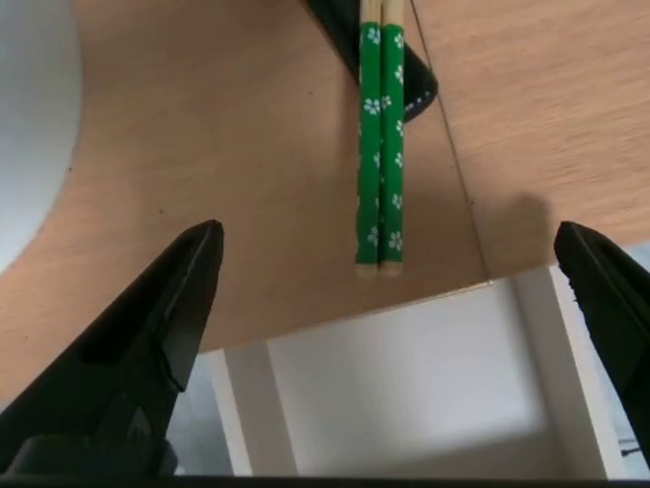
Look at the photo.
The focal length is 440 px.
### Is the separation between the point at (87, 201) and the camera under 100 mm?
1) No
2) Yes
1

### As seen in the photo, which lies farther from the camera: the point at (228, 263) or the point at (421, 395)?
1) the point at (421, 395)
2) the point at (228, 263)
1

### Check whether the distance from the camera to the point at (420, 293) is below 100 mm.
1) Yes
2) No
2

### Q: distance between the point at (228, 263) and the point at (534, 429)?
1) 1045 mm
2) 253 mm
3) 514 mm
3

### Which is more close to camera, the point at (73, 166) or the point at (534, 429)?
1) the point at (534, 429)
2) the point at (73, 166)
2

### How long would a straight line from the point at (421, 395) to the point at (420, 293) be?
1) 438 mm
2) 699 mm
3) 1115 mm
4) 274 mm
1

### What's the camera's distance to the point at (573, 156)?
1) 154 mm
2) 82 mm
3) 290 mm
1

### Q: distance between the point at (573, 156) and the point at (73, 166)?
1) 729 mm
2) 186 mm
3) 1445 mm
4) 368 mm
2

